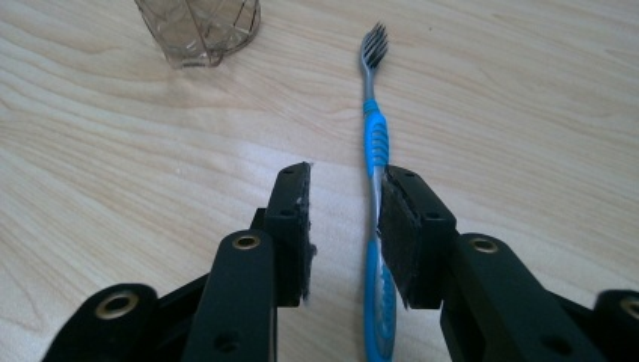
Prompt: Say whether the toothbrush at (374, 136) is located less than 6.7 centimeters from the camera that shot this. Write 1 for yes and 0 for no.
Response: 0

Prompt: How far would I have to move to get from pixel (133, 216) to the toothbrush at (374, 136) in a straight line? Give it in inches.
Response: About 4.6 inches, straight-line.

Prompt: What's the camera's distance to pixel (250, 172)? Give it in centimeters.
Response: It's about 16.1 centimeters away.

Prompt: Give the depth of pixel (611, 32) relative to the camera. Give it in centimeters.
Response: About 22.7 centimeters from the camera.

